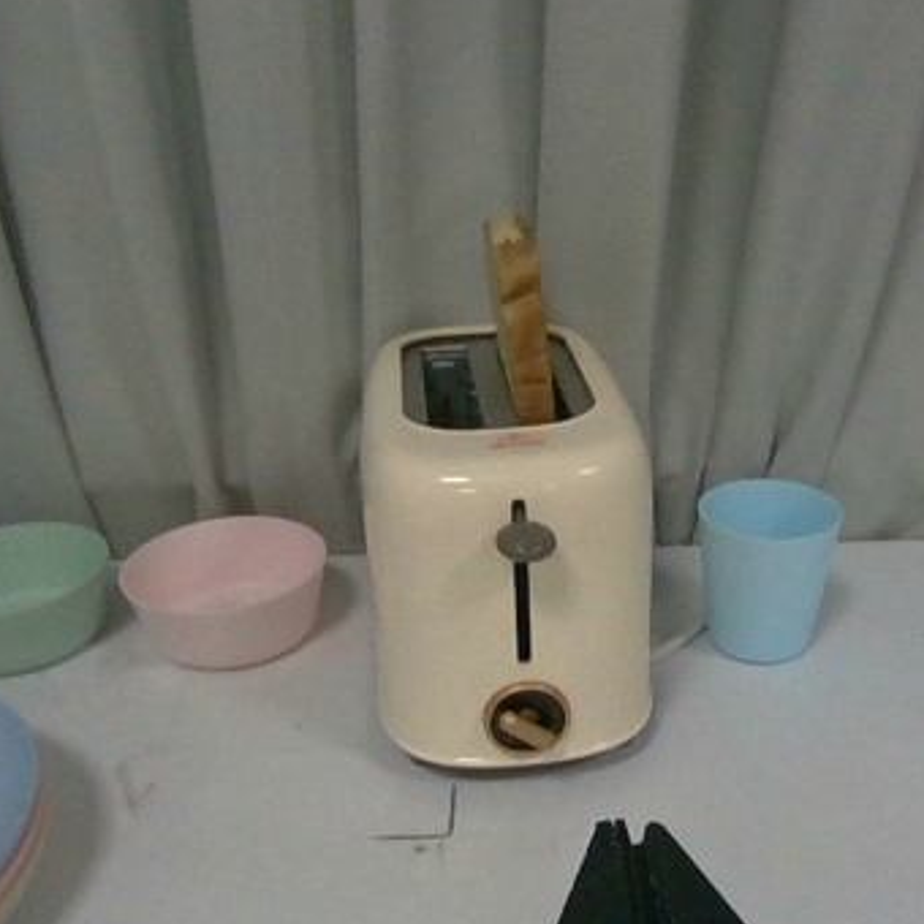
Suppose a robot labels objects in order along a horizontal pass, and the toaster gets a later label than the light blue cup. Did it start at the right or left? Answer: right
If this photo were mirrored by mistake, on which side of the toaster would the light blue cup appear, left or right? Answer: left
